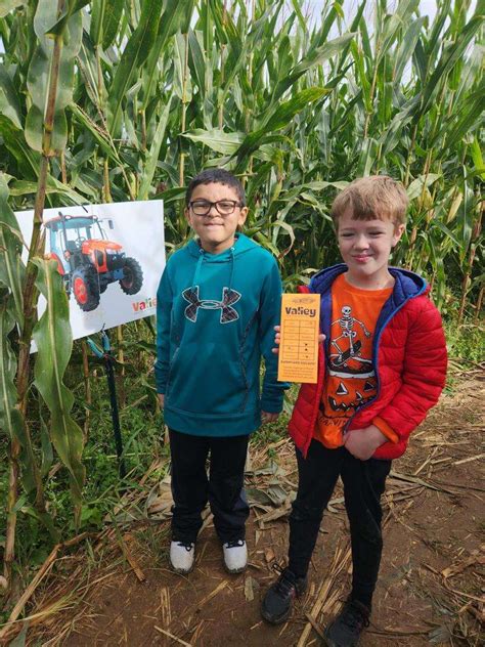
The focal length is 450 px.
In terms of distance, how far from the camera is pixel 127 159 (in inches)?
81.5

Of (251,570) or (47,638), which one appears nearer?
(47,638)

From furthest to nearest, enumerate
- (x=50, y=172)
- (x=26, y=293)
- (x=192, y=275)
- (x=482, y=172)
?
(x=482, y=172), (x=50, y=172), (x=192, y=275), (x=26, y=293)

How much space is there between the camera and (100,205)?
1646mm

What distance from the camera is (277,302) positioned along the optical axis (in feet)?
5.18

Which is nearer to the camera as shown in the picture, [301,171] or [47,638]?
[47,638]

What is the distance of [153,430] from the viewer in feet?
8.18

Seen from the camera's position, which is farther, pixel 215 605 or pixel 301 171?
pixel 301 171

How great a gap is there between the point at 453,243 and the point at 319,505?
2.81 meters

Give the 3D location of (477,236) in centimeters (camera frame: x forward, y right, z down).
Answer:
(371, 193, -71)

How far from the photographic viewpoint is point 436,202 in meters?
3.16

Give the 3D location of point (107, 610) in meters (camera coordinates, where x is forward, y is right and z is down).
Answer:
(1.61, -0.48, 1.03)

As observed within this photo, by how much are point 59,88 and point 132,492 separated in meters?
1.75

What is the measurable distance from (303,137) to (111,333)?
69.7 inches

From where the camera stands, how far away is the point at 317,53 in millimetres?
1834

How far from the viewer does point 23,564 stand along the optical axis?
1.70 meters

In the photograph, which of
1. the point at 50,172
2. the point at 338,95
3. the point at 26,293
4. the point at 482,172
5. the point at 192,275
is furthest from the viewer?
the point at 338,95

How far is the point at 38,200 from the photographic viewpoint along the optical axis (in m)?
1.18

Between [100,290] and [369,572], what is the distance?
1.37 meters

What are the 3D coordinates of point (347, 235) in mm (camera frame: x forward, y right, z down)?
(1271, 296, -247)

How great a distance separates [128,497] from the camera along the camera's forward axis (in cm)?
214

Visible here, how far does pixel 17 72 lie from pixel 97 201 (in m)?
0.56

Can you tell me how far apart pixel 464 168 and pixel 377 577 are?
2.51m
